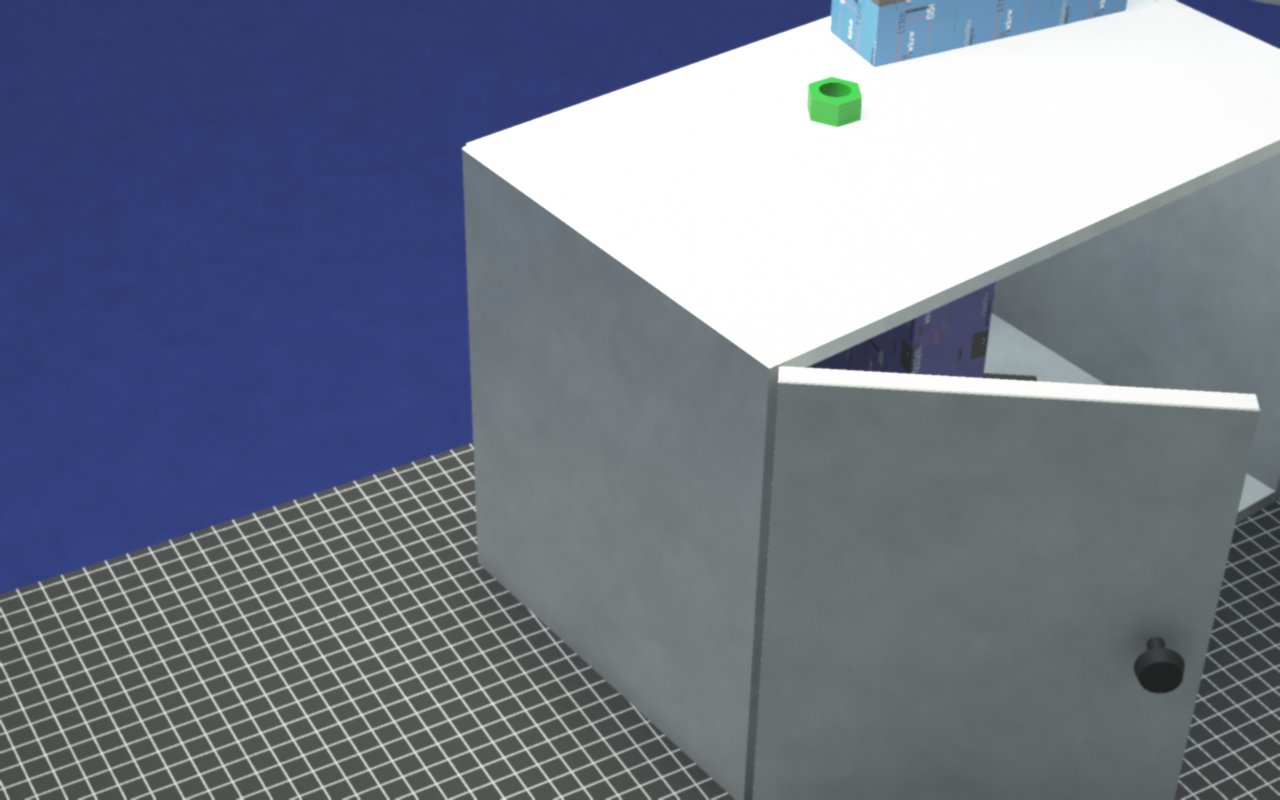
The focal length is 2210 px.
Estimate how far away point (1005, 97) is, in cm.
141.1
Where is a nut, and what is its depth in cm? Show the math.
Location: (834, 101)
Endpoints: (807, 99), (861, 104)
Size in pixels = sqrt((861 - 807)**2 + (104 - 99)**2) = 54 px
Actual size ~ 3.4 cm
Distance = focal length * actual size / size in pixels = 2210 * 3.4 / 54 = 139.1 cm
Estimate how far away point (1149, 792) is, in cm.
130.6
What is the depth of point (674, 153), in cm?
134.6
